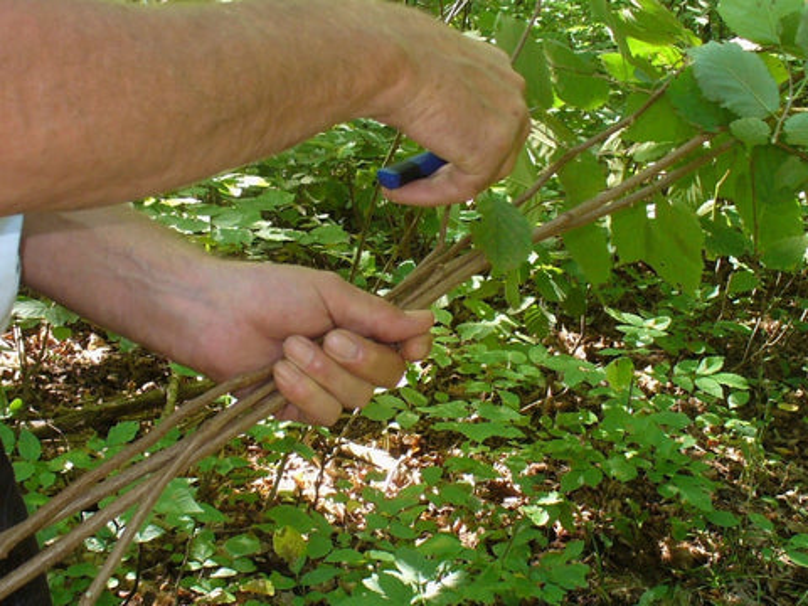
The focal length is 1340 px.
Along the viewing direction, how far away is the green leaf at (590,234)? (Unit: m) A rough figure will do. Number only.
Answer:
0.90
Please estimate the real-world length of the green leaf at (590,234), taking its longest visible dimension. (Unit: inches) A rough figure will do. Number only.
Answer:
3
